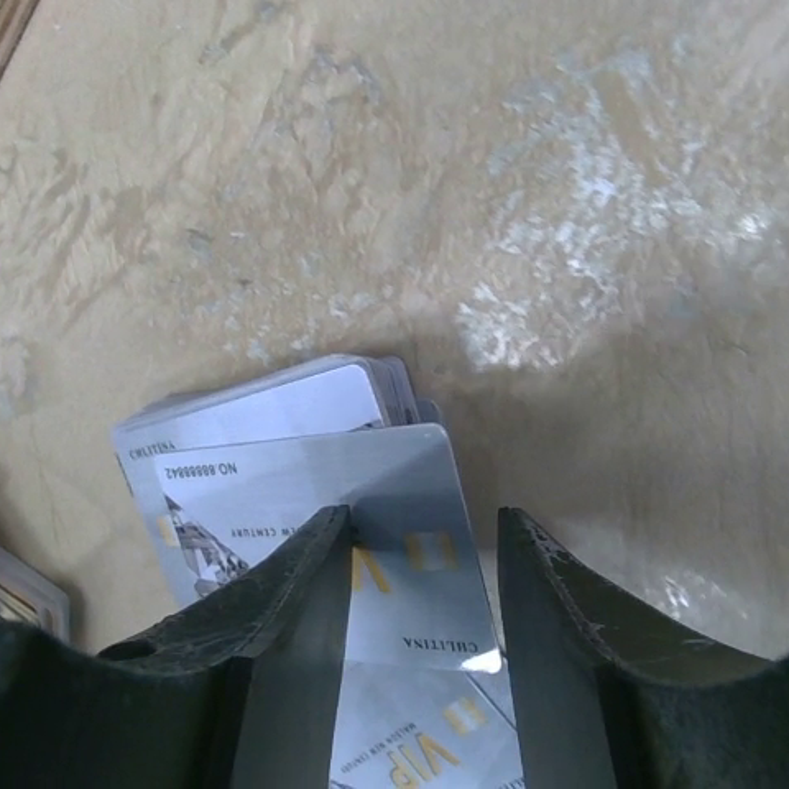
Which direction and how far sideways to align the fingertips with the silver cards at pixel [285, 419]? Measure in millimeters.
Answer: 31 mm left.
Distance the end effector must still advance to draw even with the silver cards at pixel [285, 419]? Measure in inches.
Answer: About 0.8 in.
